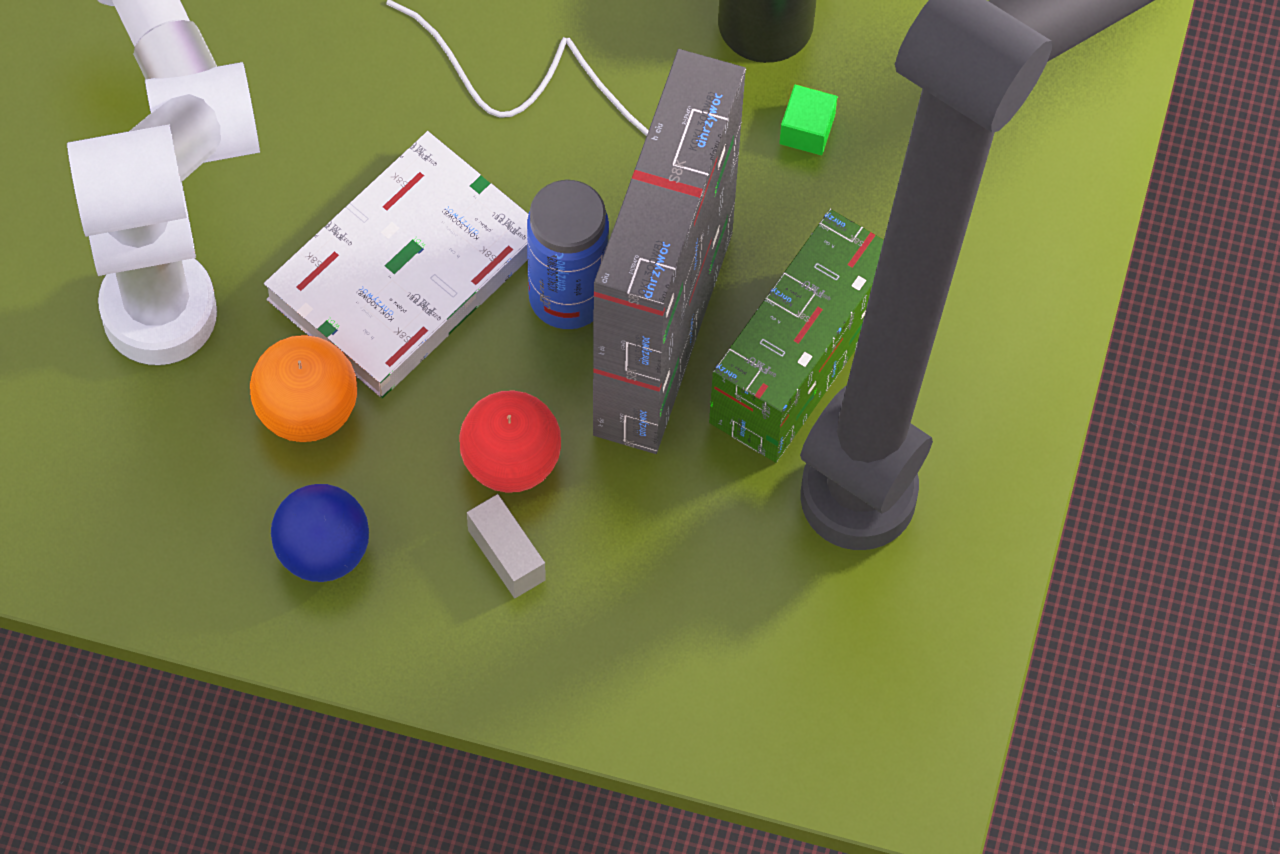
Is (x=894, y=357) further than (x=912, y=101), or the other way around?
(x=912, y=101)

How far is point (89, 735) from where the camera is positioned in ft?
11.741

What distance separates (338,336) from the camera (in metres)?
2.919

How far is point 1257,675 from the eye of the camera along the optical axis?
3621 millimetres

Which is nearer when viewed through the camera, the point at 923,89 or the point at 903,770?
the point at 923,89

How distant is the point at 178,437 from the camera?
114.67 inches

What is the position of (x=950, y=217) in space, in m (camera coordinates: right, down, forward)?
(0.207, -0.139, 2.489)

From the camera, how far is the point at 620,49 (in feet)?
10.048

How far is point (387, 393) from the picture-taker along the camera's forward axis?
2.930 meters

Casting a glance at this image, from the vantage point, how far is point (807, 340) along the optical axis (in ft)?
9.345

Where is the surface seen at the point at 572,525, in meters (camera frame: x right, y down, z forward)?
(-0.052, 0.076, 2.887)

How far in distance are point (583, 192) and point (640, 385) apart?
0.517 ft

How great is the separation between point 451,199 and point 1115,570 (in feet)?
3.223

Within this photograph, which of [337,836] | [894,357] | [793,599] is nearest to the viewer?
[894,357]

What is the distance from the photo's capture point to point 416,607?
9.372 ft

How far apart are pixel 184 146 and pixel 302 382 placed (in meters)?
0.221

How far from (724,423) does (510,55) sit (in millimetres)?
379
